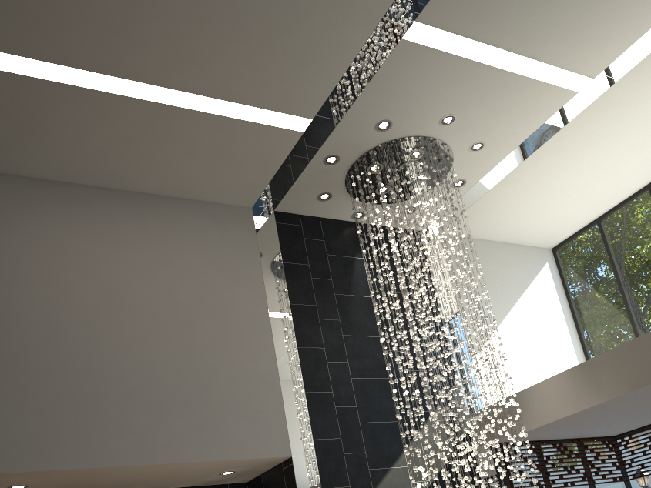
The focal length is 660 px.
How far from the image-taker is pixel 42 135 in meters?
6.66

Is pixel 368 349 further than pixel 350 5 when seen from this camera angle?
Yes

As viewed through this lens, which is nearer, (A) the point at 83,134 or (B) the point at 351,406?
(A) the point at 83,134

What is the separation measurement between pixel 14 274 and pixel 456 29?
15.6 ft

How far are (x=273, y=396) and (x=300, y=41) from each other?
3.51m

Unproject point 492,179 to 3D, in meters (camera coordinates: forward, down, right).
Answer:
(8.87, -0.77, 2.11)

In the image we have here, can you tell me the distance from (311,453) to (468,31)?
4.41 meters

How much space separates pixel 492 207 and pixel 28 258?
19.6ft

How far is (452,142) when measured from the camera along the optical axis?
802cm

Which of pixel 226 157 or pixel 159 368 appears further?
pixel 226 157

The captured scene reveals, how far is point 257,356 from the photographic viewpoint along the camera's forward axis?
24.0 feet

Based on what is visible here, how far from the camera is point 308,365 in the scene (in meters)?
7.60

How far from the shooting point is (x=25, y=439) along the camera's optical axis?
5699mm

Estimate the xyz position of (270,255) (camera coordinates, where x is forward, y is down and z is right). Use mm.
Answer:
(8151, 144, -672)

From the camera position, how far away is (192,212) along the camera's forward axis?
312 inches

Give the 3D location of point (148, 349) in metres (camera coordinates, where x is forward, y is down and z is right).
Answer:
(6.75, 1.07, -1.83)

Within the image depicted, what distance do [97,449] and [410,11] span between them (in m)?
4.81

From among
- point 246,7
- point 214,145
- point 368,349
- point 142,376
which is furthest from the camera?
point 368,349

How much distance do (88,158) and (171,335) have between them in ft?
6.50

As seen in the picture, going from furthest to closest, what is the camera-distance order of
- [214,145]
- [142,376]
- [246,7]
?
[214,145] → [142,376] → [246,7]

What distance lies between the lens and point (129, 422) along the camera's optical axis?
6236mm

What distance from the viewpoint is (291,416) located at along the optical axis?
23.4ft

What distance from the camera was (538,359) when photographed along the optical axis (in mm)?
9552
